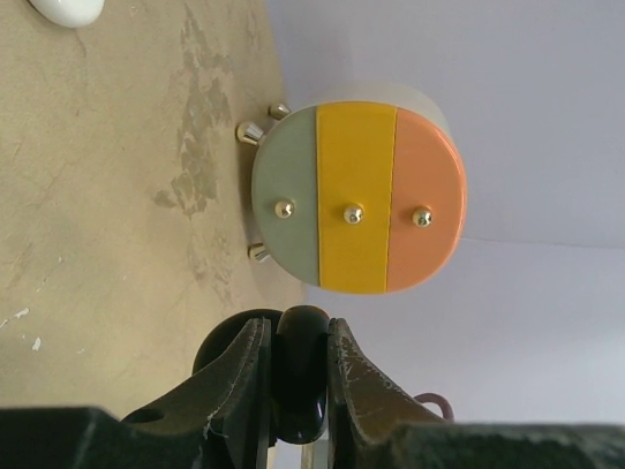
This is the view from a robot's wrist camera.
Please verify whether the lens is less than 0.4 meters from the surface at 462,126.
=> no
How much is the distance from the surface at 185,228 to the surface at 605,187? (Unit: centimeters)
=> approximately 73.7 centimeters
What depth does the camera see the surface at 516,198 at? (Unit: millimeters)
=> approximately 840 millimeters
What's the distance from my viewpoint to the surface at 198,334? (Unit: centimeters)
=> approximately 44.6 centimeters
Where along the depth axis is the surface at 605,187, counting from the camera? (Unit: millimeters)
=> approximately 775 millimeters
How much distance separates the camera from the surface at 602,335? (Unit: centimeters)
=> approximately 84.0 centimeters
